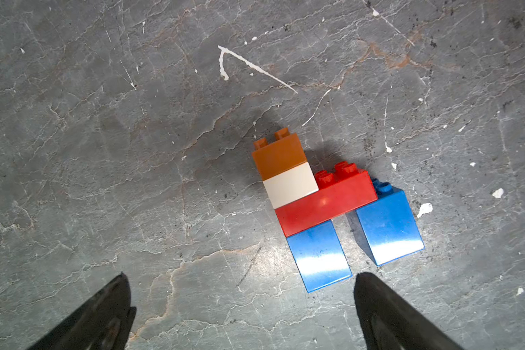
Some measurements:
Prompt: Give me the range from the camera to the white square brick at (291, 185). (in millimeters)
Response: Around 148 millimeters.

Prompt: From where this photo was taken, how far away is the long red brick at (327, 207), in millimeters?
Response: Around 147 millimeters.

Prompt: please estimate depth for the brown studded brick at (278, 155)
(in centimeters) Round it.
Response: Around 15 centimeters.

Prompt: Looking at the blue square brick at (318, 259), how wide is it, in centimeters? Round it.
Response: Around 3 centimeters.

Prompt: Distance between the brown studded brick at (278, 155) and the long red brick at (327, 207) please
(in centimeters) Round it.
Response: Around 4 centimeters.

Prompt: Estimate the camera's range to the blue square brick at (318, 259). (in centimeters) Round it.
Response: Around 15 centimeters.

